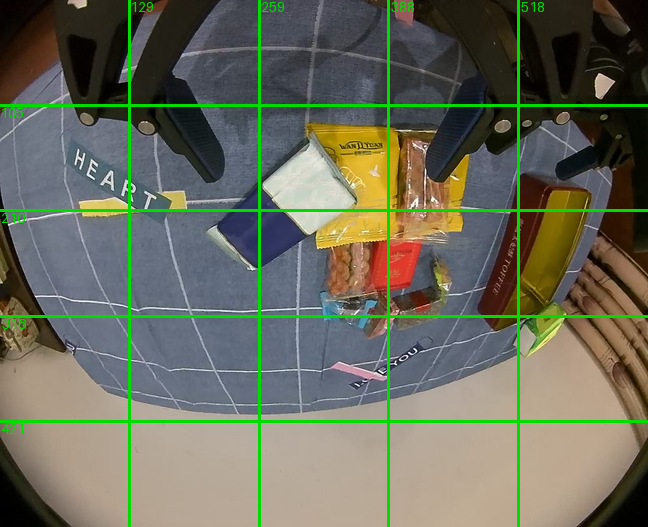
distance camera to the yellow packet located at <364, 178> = 18.6 cm
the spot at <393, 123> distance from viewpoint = 18.7 cm
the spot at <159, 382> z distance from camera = 32.5 cm
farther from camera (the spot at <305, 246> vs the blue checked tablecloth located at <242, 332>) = the blue checked tablecloth located at <242, 332>
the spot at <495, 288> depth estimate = 30.6 cm
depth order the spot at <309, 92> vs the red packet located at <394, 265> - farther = the red packet located at <394, 265>
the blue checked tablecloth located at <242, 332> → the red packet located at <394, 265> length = 19.4 cm
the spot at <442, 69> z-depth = 16.1 cm
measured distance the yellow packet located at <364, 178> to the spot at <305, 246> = 8.8 cm
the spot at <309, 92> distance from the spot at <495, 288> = 34.8 cm
